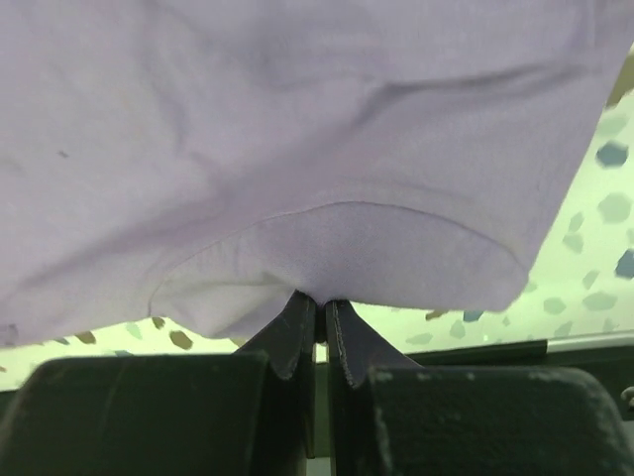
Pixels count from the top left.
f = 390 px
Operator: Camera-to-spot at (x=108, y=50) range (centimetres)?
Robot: Around 18.7 centimeters.
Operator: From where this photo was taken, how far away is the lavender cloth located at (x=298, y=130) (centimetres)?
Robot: About 20.3 centimeters.
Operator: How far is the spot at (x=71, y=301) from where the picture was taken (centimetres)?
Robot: About 27.3 centimeters from the camera.
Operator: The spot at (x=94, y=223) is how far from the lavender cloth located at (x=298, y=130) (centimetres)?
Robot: They're about 14.3 centimeters apart.
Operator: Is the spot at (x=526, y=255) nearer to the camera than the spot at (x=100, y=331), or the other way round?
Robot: the spot at (x=526, y=255)
